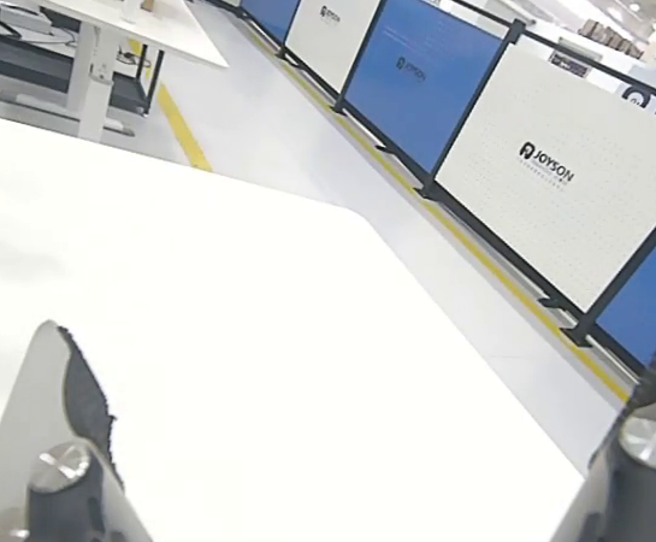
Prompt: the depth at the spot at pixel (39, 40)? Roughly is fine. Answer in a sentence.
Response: It's about 2.8m away.

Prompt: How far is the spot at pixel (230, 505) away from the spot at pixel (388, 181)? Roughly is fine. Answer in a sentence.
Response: I'd say 3.0m.

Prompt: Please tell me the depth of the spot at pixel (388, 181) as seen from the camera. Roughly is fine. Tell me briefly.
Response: 3.2m or so.

